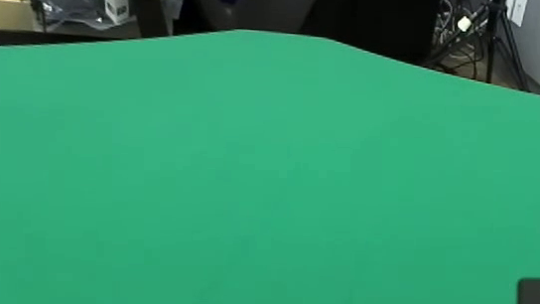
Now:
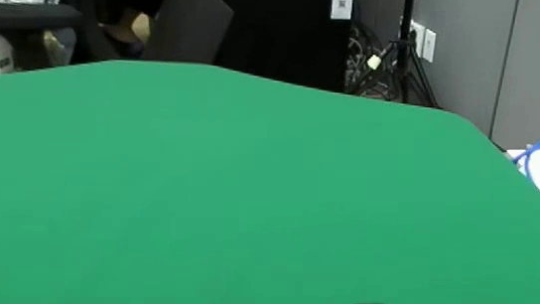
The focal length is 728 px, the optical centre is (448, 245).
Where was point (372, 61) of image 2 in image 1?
[462, 22]
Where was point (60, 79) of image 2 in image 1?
[194, 47]
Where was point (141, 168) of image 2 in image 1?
[270, 144]
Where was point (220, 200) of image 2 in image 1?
[343, 182]
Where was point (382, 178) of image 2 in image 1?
[491, 168]
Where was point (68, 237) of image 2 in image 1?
[211, 211]
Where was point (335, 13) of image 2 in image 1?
out of view
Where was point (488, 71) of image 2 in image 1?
out of view
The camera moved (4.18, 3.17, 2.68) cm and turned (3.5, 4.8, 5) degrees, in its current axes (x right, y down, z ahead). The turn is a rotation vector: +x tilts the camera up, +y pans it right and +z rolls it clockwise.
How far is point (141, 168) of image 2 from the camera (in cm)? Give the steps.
Match in image 1: (270, 144)
Lens distortion: small
Without the rotation = (270, 144) rotated by (-3.5, -4.8, -5) degrees = (199, 206)
Disparity in x = 199 − 141 = 58 px
Pixels from centre = 199 − 448 = -249 px
Depth = (focal length × move right − pixels from centre × move ahead) / disparity = (728 × 4.18 − (-249) × 2.68) / 58 = (3043.04 − (-667.32)) / 58 = 3710.36 / 58 = 64.0 cm
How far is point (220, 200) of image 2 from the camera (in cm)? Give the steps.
Match in image 1: (343, 182)
Lens distortion: small
Without the rotation = (343, 182) rotated by (-3.5, -4.8, -5) degrees = (277, 238)
Disparity in x = 277 − 220 = 57 px
Pixels from centre = 277 − 448 = -171 px
Depth = (focal length × move right − pixels from centre × move ahead) / disparity = (728 × 4.18 − (-171) × 2.68) / 57 = (3043.04 − (-458.28)) / 57 = 3501.32 / 57 = 61.4 cm
